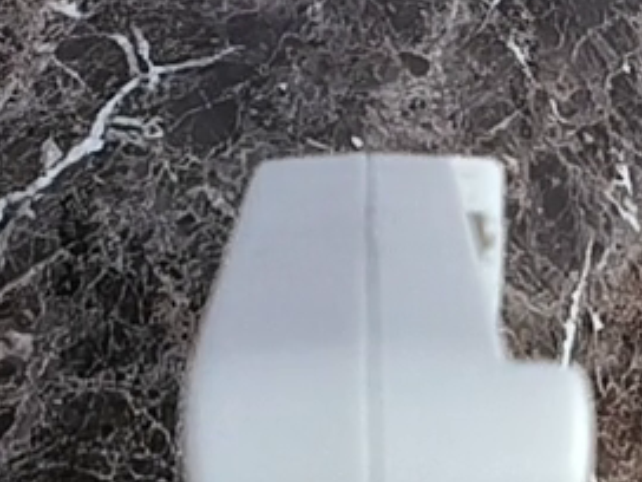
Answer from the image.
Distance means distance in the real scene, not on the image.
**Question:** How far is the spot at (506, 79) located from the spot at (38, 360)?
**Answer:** Approximately 28.4 cm.

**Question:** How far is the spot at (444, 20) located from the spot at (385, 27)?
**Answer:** Approximately 4.3 cm.

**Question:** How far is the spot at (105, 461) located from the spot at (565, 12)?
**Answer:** Approximately 38.7 cm.

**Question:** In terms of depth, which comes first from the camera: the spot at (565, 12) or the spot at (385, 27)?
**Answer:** The spot at (385, 27).

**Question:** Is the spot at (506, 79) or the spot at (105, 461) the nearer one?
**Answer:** The spot at (105, 461).

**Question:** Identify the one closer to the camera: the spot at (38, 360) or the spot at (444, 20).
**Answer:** The spot at (38, 360).

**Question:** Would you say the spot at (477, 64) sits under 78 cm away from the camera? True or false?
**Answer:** True.

